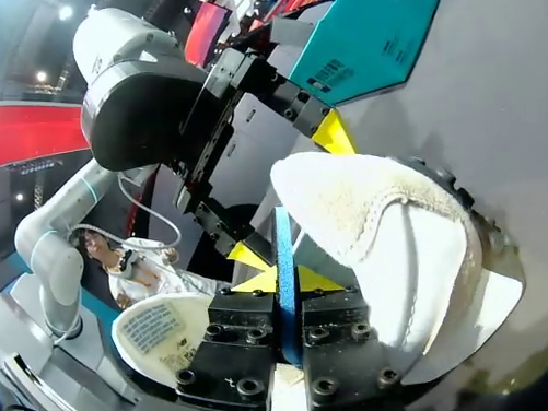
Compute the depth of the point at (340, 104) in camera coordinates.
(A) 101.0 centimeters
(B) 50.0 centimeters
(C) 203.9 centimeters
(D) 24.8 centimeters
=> (B)
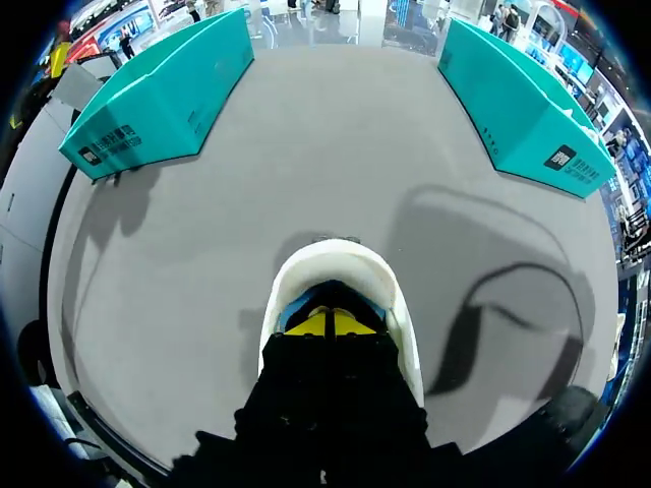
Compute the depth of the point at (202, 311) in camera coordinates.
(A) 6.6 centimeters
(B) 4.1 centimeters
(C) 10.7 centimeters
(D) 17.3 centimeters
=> (D)
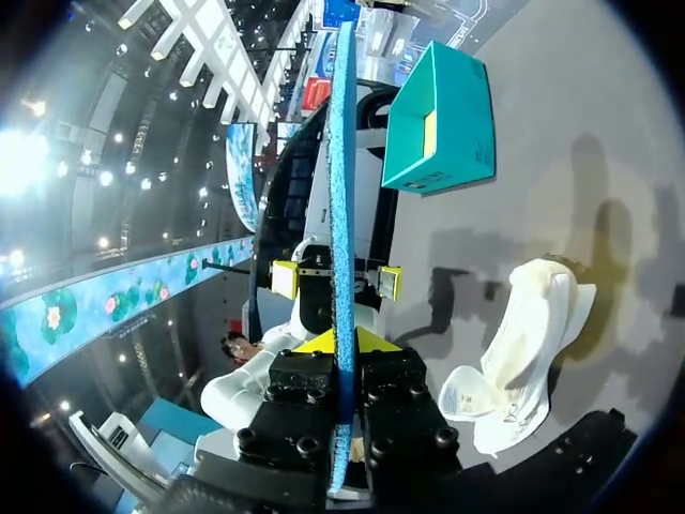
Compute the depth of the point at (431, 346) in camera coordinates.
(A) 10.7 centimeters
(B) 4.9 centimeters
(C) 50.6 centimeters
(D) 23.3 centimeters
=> (C)
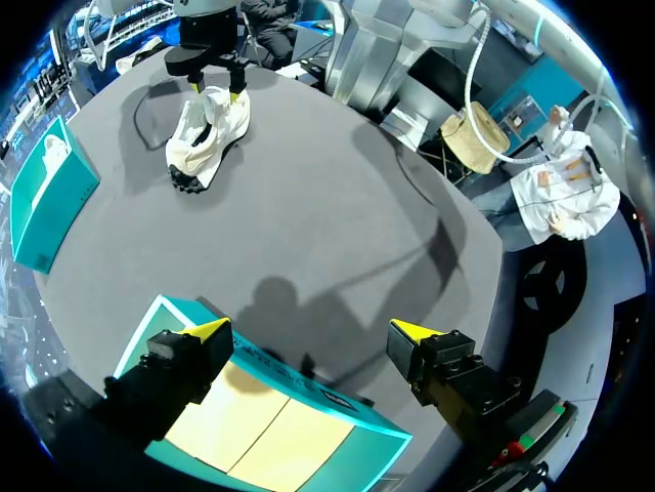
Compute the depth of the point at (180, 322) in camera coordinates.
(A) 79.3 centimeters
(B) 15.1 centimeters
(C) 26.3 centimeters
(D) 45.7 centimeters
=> (C)
